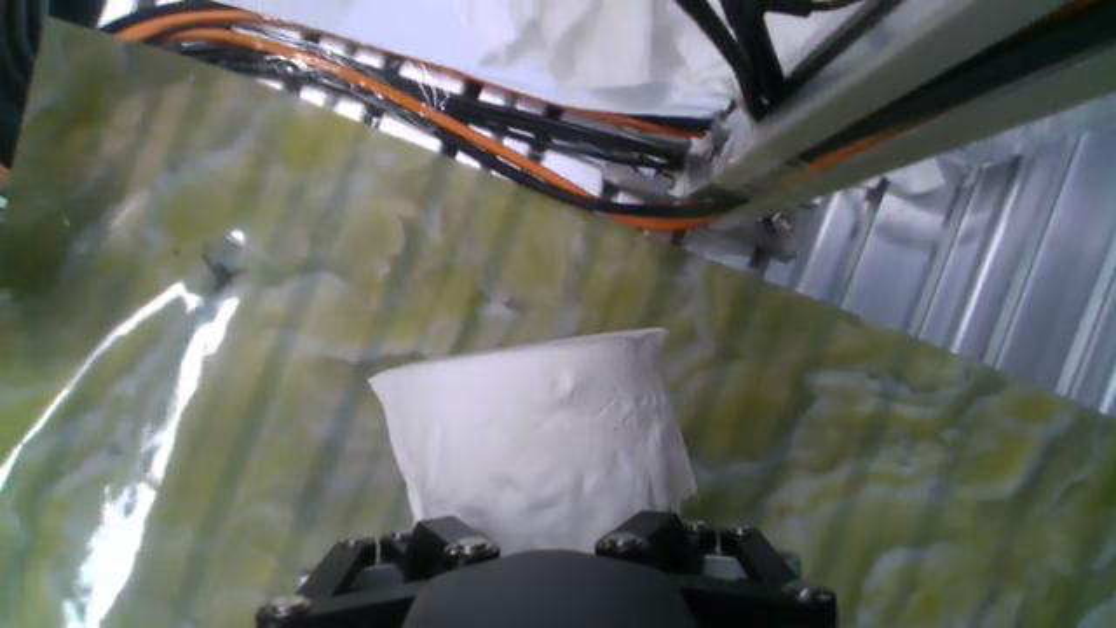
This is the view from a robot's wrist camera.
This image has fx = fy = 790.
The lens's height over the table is 377 mm.
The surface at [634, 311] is 0 mm above the table.
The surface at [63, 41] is 15 mm above the table.
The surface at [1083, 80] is 250 mm above the table.
